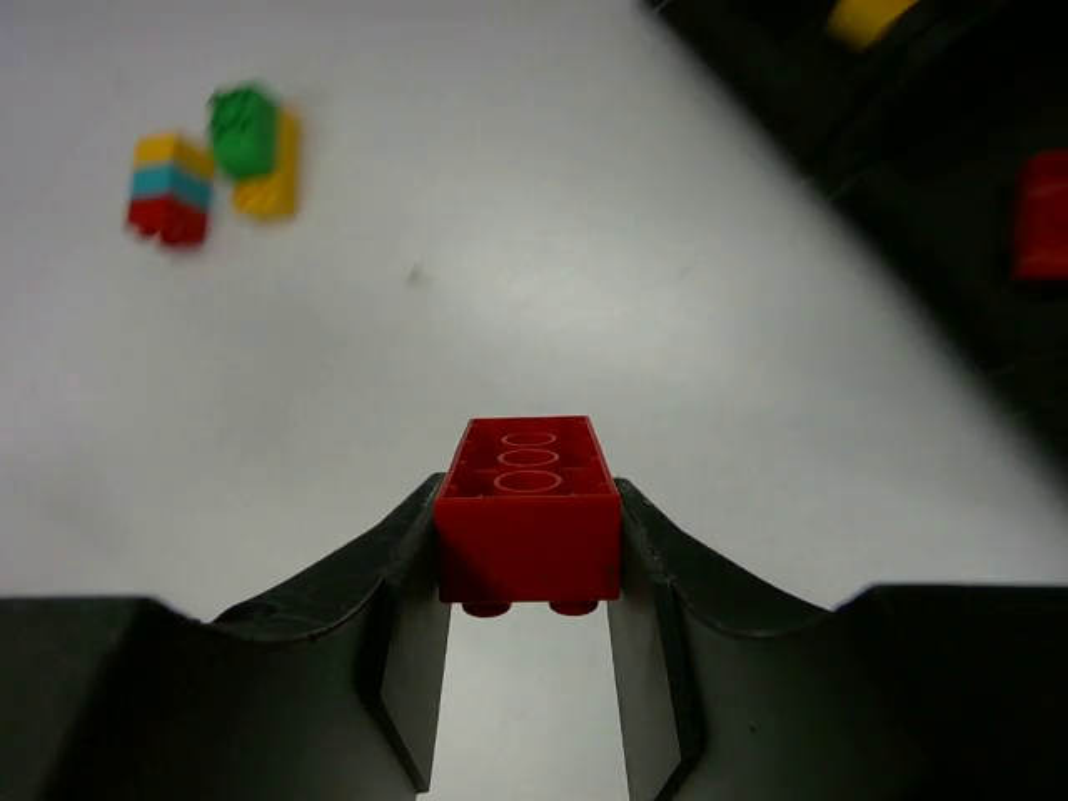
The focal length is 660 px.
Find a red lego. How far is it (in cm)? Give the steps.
Location: (529, 509)
Endpoints: (433, 515), (621, 515)
Size in pixels = 621 − 433 = 188 px
Real size ≈ 3.3 cm
Depth = focal length × real size ÷ size in pixels = 660 × 3.3 ÷ 188 = 11.6 cm
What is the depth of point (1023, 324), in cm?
22.8
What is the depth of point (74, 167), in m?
0.461
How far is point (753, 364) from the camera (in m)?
0.292
